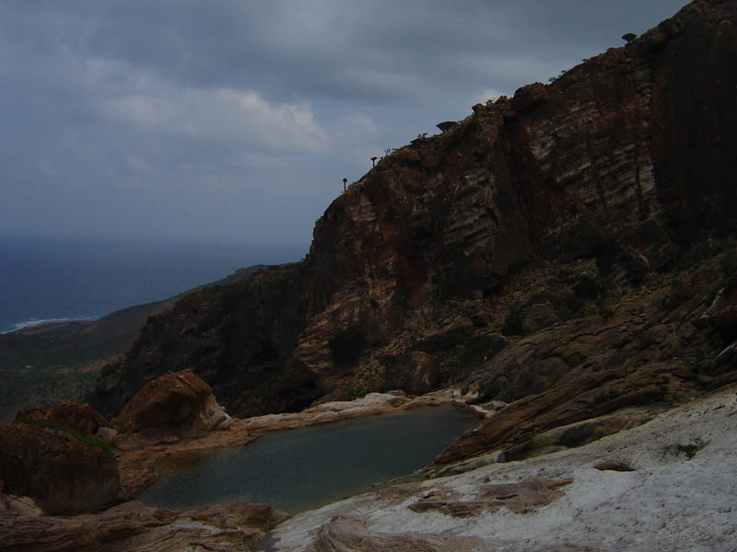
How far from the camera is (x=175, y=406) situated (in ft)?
90.9

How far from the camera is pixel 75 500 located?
59.0ft

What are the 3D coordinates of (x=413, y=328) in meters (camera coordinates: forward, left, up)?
(39.28, -2.97, -3.52)

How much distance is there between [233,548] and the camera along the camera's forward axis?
13867 mm

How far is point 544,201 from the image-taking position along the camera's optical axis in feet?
131

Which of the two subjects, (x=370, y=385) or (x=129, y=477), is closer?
(x=129, y=477)

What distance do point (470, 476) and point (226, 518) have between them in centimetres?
687

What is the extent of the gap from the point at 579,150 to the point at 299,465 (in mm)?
28048

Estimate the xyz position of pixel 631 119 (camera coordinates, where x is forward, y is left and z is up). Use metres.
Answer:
(38.44, -17.11, 10.22)

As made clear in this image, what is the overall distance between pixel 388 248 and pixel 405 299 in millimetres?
3806

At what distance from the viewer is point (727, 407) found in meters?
11.0

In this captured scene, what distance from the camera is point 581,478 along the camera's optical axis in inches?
416

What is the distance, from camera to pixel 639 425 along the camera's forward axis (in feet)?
41.2

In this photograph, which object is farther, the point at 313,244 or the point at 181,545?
the point at 313,244

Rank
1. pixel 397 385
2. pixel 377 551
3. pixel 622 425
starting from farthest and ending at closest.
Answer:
pixel 397 385 → pixel 622 425 → pixel 377 551

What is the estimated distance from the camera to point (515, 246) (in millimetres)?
39531

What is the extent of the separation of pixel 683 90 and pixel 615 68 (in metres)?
4.67

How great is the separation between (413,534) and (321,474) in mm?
11172

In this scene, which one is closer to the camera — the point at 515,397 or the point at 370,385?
the point at 515,397

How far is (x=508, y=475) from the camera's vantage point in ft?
41.4

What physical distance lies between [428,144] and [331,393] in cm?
1917

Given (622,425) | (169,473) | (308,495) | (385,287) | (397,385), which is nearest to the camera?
(622,425)

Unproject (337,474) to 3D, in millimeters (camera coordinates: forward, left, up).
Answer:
(20859, 1090, -7009)
